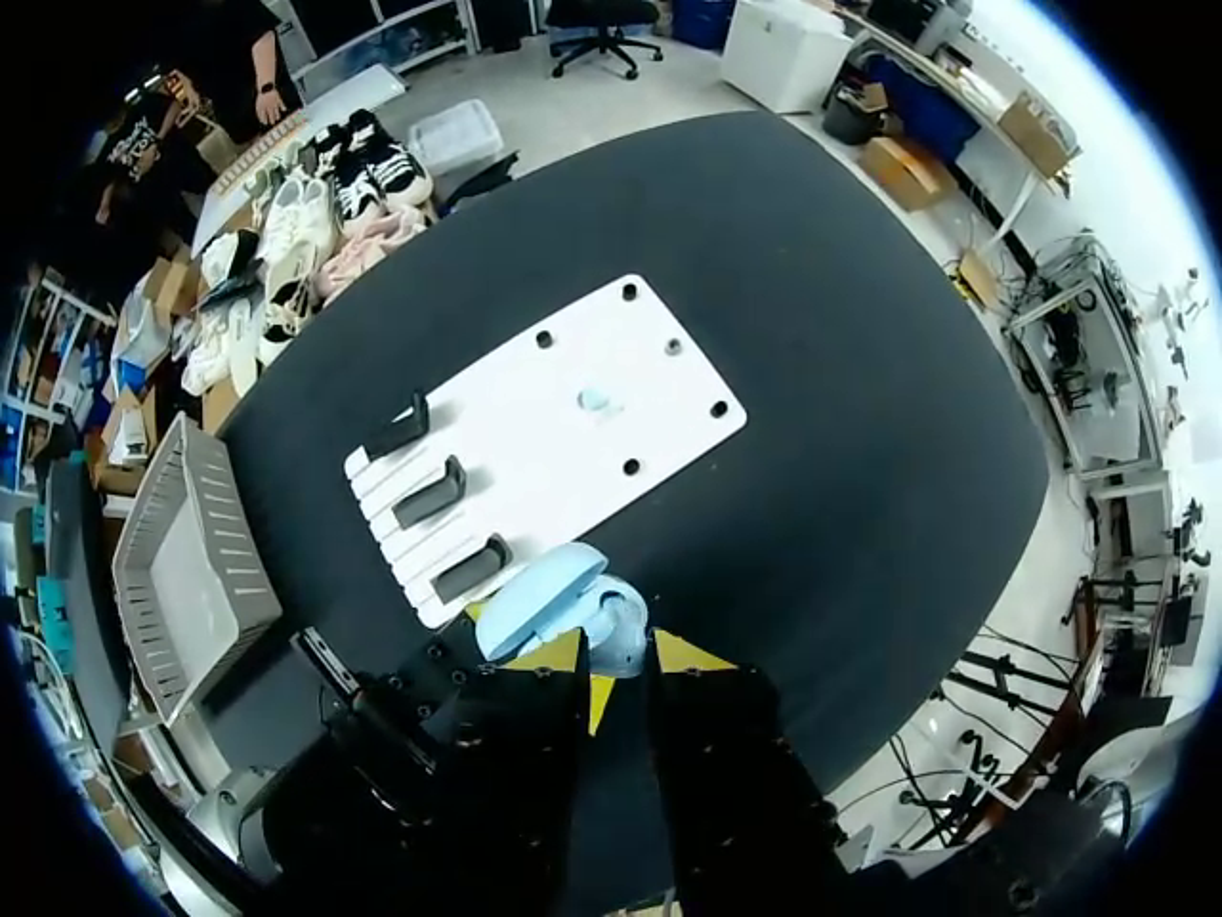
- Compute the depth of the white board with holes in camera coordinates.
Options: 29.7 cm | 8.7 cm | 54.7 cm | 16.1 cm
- 29.7 cm
